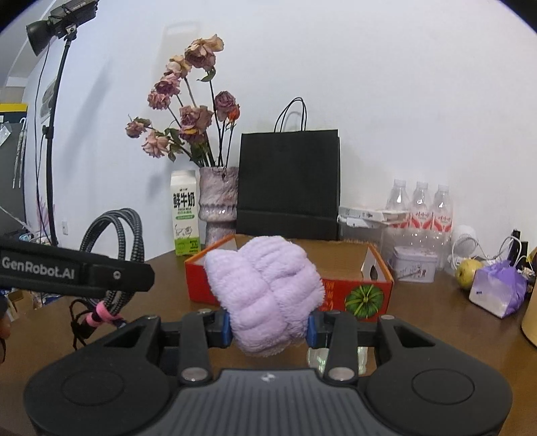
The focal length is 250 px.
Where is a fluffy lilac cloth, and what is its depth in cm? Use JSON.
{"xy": [265, 292], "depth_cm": 11.4}
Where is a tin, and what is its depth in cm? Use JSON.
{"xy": [415, 263], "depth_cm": 48.6}
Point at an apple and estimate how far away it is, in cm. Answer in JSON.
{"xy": [468, 272], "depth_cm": 40.2}
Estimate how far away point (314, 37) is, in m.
0.55
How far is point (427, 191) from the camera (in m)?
0.54
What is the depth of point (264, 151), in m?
0.59
